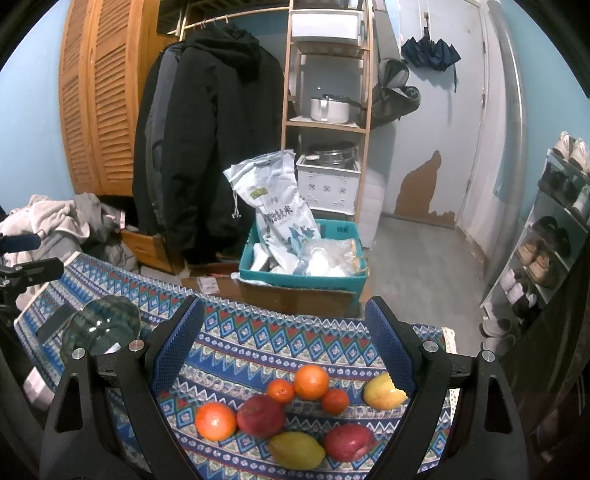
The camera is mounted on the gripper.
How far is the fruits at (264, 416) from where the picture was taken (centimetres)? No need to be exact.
25 cm
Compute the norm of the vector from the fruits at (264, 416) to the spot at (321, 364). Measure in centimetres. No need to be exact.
16 cm
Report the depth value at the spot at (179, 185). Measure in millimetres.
606 mm
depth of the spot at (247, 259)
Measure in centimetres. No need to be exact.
66 cm
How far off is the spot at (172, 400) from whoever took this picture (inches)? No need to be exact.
11 in
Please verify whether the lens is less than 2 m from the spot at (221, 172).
yes
